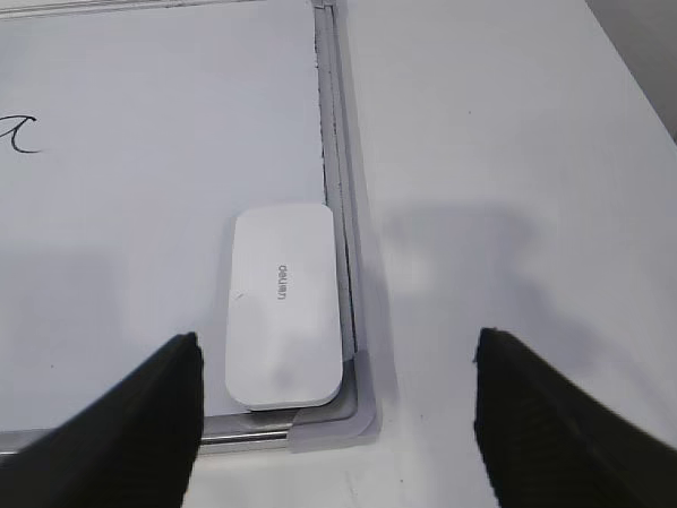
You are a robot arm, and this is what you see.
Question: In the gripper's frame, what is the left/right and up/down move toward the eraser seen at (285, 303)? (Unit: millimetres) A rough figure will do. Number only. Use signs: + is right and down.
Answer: [-25, 79]

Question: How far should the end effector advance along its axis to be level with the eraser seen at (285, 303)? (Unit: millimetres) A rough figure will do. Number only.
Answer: 165

